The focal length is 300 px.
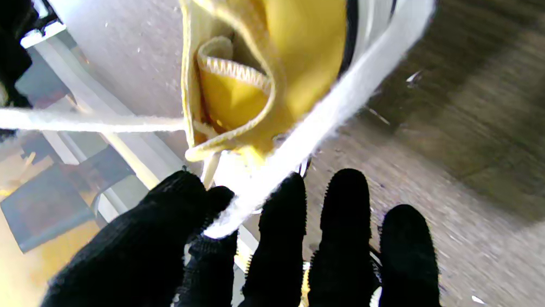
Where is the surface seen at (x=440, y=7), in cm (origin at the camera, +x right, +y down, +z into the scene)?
(5.0, -4.3, 9.3)

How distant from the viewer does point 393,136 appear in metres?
0.138

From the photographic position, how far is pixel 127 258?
0.226 ft

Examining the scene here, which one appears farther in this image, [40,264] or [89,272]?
[40,264]

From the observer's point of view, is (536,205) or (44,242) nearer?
(536,205)

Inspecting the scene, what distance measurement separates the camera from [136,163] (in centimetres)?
61.0

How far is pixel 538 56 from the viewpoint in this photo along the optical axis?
8.2 cm

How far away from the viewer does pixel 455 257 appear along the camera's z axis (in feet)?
0.514

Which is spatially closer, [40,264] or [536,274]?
[536,274]

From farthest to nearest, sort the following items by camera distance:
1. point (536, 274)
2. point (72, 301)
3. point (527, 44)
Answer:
1. point (536, 274)
2. point (527, 44)
3. point (72, 301)

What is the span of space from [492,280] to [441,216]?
41 mm

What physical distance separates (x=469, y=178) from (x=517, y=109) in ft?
0.119

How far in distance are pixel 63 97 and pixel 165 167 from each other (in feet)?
1.180

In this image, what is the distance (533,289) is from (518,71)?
103 millimetres

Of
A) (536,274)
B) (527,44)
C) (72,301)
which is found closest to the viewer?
(72,301)

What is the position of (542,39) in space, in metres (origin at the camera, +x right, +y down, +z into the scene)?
(0.068, -0.028, 0.079)

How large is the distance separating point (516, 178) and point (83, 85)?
0.863 m

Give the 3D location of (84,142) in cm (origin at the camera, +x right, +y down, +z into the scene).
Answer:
(-42.3, -2.5, 64.9)

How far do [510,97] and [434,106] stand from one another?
24 millimetres

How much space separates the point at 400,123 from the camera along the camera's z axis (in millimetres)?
130

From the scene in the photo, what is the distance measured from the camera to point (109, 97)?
71.6 cm

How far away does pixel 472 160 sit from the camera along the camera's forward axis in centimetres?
11.5

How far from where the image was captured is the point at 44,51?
2.632ft
